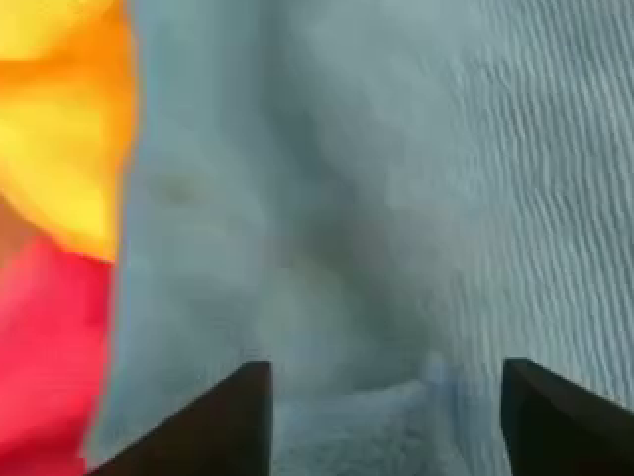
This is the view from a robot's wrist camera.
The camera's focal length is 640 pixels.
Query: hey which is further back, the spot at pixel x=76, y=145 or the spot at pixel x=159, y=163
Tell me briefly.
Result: The spot at pixel x=76, y=145, I'd say.
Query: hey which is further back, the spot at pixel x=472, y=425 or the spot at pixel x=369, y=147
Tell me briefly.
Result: The spot at pixel x=369, y=147, I'd say.
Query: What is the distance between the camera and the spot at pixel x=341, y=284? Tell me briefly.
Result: Roughly 13.4 centimeters from the viewpoint.
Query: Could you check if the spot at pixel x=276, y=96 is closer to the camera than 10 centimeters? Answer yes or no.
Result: No.
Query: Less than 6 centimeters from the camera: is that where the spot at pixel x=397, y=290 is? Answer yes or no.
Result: No.
